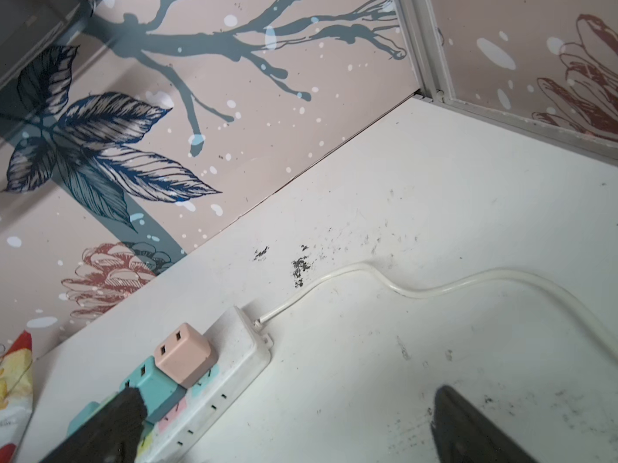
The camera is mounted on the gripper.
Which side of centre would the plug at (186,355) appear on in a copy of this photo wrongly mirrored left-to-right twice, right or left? left
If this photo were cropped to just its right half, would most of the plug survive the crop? no
